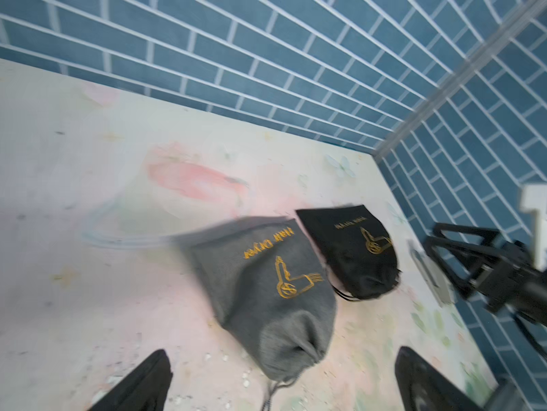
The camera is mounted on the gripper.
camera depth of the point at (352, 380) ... 0.36m.
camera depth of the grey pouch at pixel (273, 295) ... 0.29m.
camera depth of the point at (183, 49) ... 0.43m.
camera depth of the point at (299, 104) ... 0.61m.
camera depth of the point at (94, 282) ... 0.27m.
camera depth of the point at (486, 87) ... 0.63m.
